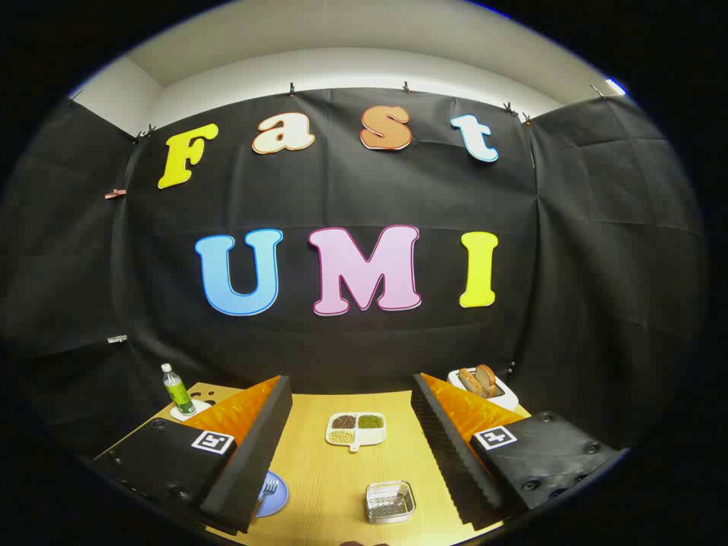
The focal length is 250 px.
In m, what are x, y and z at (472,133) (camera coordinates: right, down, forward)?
(0.455, -0.666, 0.798)

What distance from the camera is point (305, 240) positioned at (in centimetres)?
77.2

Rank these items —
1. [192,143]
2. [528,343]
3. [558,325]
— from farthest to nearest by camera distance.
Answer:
[528,343] → [558,325] → [192,143]

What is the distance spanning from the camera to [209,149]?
0.711 metres

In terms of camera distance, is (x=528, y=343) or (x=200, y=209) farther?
(x=528, y=343)

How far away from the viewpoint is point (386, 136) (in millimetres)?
772

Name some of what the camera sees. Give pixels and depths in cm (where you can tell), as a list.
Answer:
- wire cutlery holder (391, 501)
- green bottle (177, 388): 49.9 cm
- blue plate (276, 498)

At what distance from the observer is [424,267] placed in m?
0.815

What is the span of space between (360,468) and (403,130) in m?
1.177

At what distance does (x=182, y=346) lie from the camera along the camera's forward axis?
0.762 meters

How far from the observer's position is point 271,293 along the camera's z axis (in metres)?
0.772

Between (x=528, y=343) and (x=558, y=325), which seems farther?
(x=528, y=343)

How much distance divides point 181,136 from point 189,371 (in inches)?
45.95

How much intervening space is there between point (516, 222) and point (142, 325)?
5.407ft

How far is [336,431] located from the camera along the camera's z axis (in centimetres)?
52.0

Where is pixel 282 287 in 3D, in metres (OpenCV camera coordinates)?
(-0.264, 0.051, 0.775)

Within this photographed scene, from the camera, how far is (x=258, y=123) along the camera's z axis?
72.0 cm

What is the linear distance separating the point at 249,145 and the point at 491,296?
110.6 cm
